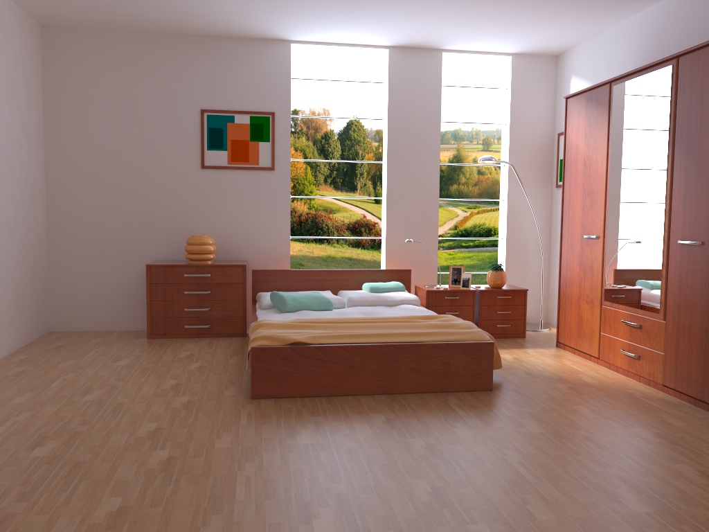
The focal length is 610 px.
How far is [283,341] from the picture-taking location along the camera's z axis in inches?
138

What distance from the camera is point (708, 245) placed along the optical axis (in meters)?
3.31

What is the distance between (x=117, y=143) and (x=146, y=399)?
9.07 ft

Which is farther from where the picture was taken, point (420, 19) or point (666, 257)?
point (420, 19)

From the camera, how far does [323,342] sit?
139 inches

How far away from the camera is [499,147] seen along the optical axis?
25.2ft

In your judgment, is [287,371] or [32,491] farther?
[287,371]

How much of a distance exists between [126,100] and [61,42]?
0.68 metres

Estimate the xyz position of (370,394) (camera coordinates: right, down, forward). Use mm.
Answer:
(94, 743, 3551)

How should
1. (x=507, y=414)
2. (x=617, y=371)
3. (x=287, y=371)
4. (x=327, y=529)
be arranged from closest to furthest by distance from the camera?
(x=327, y=529) → (x=507, y=414) → (x=287, y=371) → (x=617, y=371)

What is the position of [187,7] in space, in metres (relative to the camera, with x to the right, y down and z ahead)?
(-1.26, -1.96, 4.66)

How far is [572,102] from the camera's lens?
4725 millimetres

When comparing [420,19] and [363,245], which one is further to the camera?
[363,245]

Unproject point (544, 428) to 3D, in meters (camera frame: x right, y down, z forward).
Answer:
(0.93, 0.80, 3.02)

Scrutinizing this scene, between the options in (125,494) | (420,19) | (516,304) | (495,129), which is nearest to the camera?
(125,494)

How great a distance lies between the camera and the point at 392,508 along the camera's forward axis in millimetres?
2165

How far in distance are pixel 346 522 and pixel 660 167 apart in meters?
2.87

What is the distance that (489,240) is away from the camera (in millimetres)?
7786

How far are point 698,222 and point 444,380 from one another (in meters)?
1.66

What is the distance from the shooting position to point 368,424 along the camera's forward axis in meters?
3.05

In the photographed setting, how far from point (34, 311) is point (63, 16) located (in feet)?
7.79

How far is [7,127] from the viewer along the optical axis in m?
4.44

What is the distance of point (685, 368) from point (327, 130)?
5257 millimetres
